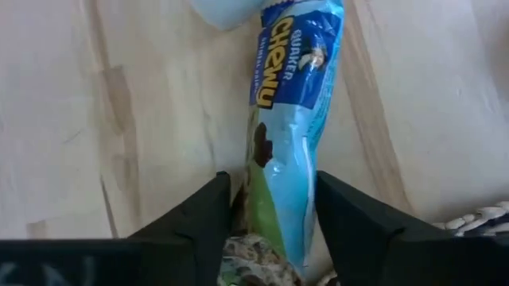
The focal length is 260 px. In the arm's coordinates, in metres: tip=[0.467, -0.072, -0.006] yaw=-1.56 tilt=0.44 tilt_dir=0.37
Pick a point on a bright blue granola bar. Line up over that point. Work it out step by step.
Bright blue granola bar: at (290, 136)
Spot straight below the gripper: (278, 184)
Gap right in the image ≈ 0.005 m
Gap up in the image ≈ 0.019 m
Image right, in the arm's axes = (cos(yaw), sin(yaw)) = (cos(-1.56), sin(-1.56)) = (0.011, -1.000)
Image up, in the arm's axes = (-sin(yaw), cos(yaw)) = (1.000, 0.011)
Move = gap right * image right + gap up * image up = 0.005 * (0.011, -1.000) + 0.019 * (1.000, 0.011) = (0.019, -0.005) m
Target = tip + move = (0.467, -0.072) + (0.019, -0.005) = (0.486, -0.077) m
Length of the move = sqrt(0.019^2 + (-0.005)^2) = 0.01965 m
Lined up before the move (within 0.02 m)? 0.01965 < 0.02, so yes
